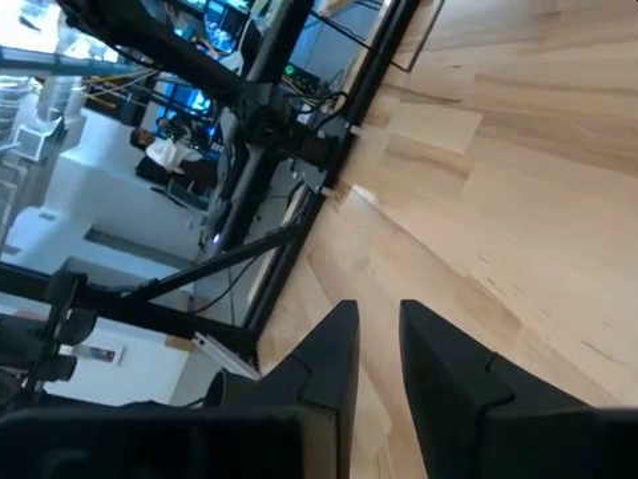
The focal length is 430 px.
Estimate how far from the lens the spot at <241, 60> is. From the viewpoint of this photo, the spot at <241, 60> is 113.4 centimeters away.
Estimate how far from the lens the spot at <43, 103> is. From the viewpoint of this photo, the spot at <43, 103> is 435.7 centimeters away.
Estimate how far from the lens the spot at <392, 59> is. From the viewpoint of this photo, the spot at <392, 59> is 66.6 centimeters away.
